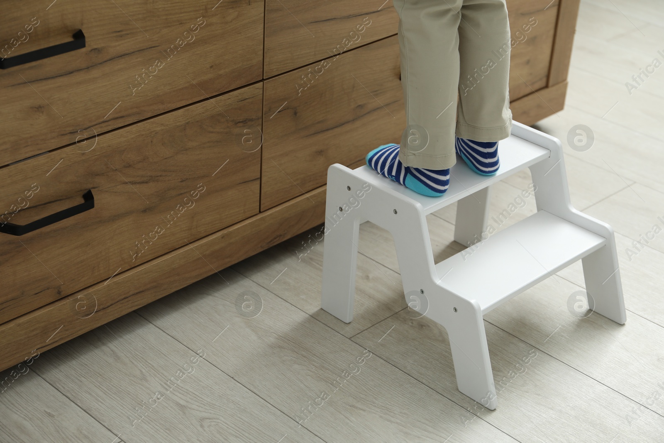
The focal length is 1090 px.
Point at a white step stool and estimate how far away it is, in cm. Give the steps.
Location: (486, 262)
Edges: (324, 243), (616, 254)
Apparent size = √((616 − 324)² + (254 − 243)²) = 292 px
Real size ≈ 46.3 cm
Depth = focal length × real size ÷ apparent size = 1090 × 46.3 ÷ 292 = 172.8 cm
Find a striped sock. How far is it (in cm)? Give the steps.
Location: (408, 173)
Edges: (367, 154), (447, 189)
Apparent size = √((447 − 367)² + (189 − 154)²) = 87 px
Real size ≈ 13.4 cm
Depth = focal length × real size ÷ apparent size = 1090 × 13.4 ÷ 87 = 167.9 cm
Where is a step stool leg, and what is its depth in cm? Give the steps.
Location: (339, 264)
Edges: (328, 197), (338, 317)
Apparent size = √((338 − 328)² + (317 − 197)²) = 120 px
Real size ≈ 19.8 cm
Depth = focal length × real size ÷ apparent size = 1090 × 19.8 ÷ 120 = 179.8 cm
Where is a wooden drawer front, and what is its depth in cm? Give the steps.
Location: (328, 118)
Edges: (261, 184), (398, 56)
Apparent size = √((398 − 261)² + (184 − 56)²) = 187 px
Real size ≈ 32.5 cm
Depth = focal length × real size ÷ apparent size = 1090 × 32.5 ÷ 187 = 189.4 cm
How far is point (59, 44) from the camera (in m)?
1.468
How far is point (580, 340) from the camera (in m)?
1.782
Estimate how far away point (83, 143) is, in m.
1.560
